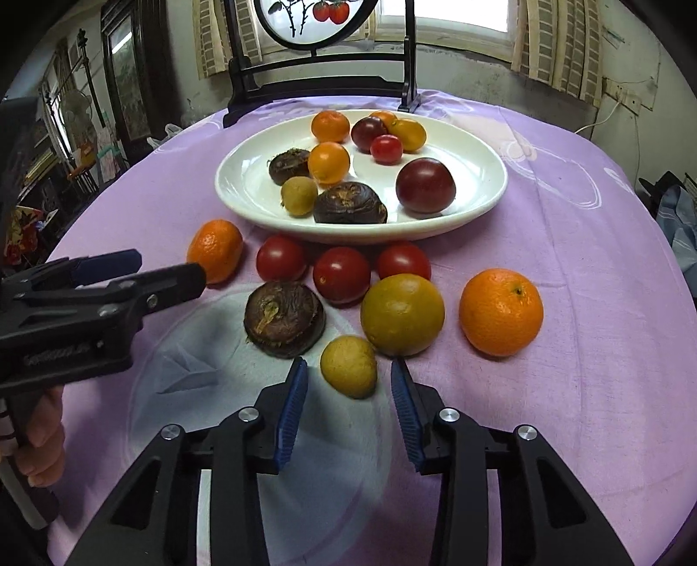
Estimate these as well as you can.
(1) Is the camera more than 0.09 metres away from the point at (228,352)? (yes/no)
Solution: yes
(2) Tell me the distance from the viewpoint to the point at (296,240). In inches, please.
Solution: about 6.0 inches
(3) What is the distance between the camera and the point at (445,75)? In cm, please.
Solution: about 68.8 centimetres
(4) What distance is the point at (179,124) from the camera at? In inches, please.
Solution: about 42.5 inches
